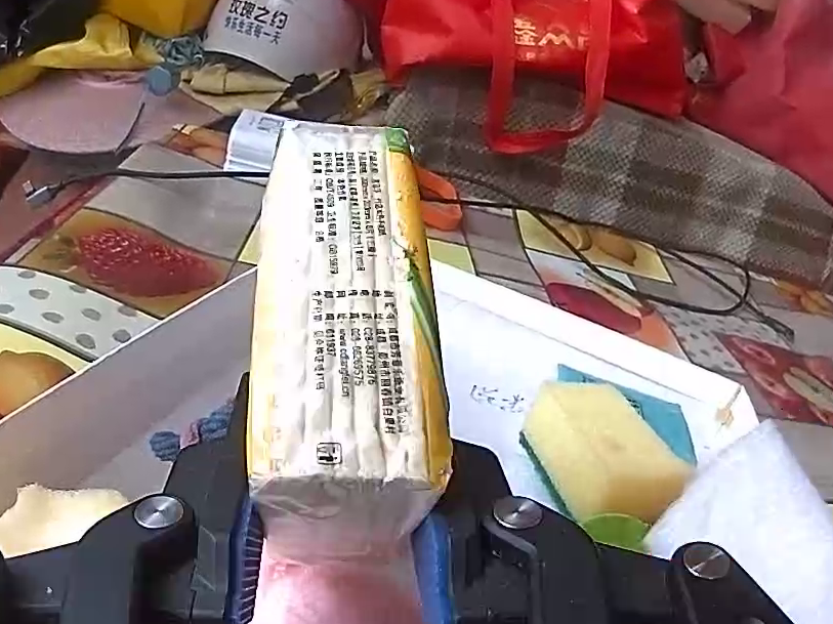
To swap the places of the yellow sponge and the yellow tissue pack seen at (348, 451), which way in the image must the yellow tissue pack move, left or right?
right
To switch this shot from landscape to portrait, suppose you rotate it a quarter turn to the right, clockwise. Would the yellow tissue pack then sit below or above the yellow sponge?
above
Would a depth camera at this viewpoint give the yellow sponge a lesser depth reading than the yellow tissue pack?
no
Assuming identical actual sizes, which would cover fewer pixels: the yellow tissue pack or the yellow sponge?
the yellow sponge
